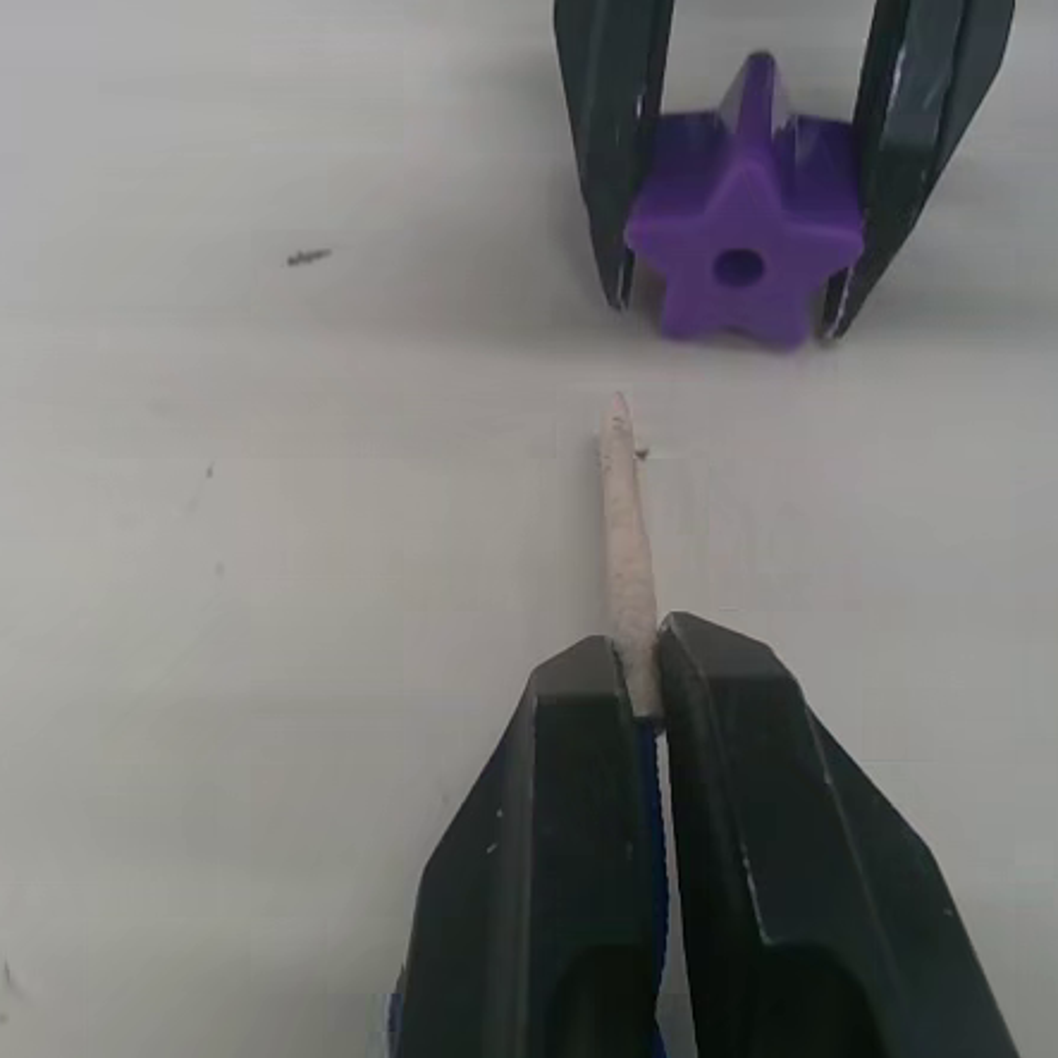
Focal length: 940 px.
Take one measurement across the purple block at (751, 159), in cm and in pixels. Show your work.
Physical span ≈ 4.1 cm
Opposite edges: (735, 333), (761, 53)
Span in the image = √((761 - 735)² + (333 - 53)²) = 281 px
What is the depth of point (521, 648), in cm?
11.0
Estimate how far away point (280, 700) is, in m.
0.11
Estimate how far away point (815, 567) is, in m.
0.12
